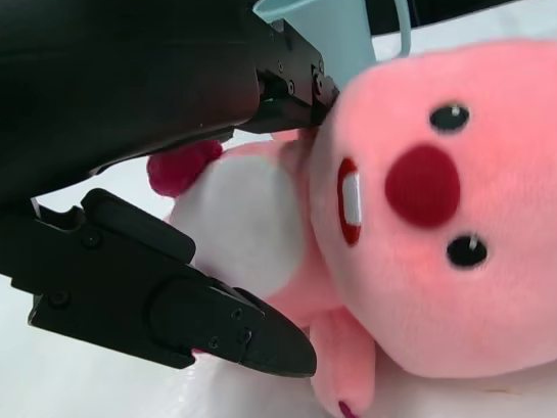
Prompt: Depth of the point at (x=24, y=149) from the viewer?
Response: 0.059 m

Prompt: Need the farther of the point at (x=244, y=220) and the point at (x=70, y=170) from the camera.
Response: The point at (x=244, y=220)

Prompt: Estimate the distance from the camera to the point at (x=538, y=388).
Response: 0.137 m

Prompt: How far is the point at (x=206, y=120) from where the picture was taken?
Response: 0.080 m

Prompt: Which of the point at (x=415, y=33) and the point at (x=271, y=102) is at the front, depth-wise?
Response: The point at (x=271, y=102)

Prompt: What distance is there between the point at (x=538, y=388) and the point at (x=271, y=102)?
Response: 0.130 m

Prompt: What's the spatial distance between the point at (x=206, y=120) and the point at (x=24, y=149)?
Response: 0.033 m

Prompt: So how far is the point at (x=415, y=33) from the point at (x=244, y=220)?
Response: 0.340 m

